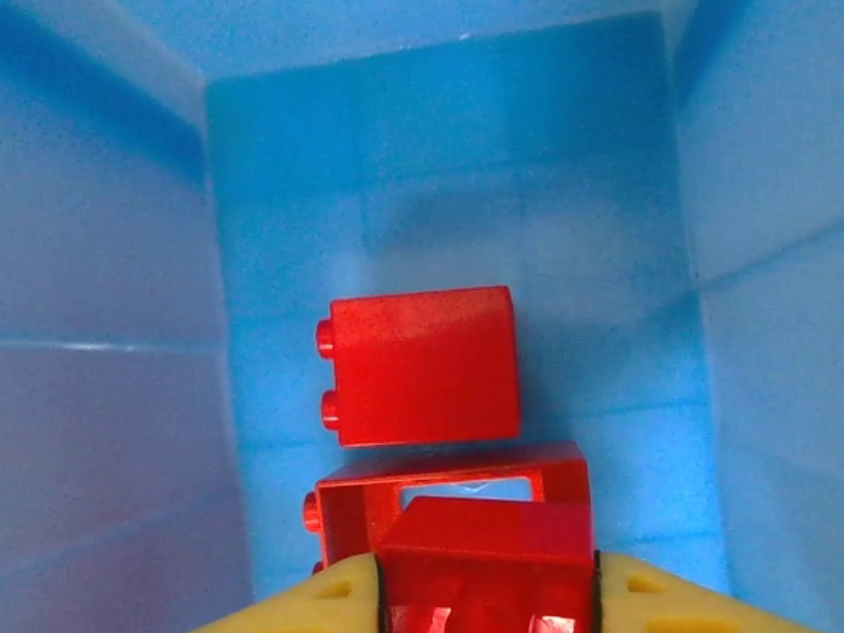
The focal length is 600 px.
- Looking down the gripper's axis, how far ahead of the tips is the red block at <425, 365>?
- Moving straight along its axis, the tool tip reaches the level of the red block at <425, 365> after 1.7 inches.
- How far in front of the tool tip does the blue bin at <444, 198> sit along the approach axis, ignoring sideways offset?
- In the gripper's forward direction, the gap from the tips to the blue bin at <444, 198> measures 3.6 inches.
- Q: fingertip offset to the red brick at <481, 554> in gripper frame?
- To land the fingertips on the red brick at <481, 554>, translate the gripper 0.0 inches left, 0.6 inches up and 0.3 inches back.
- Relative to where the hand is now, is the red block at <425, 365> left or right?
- The red block at <425, 365> lies to the gripper's left.
